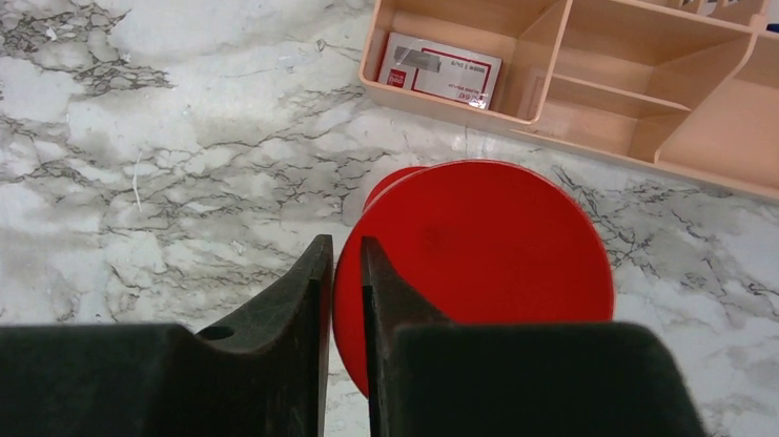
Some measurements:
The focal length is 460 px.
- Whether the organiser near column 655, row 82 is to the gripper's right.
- yes
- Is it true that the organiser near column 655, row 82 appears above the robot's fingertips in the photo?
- yes
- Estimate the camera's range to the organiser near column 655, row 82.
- around 10.4in
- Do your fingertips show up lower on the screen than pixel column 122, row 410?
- no
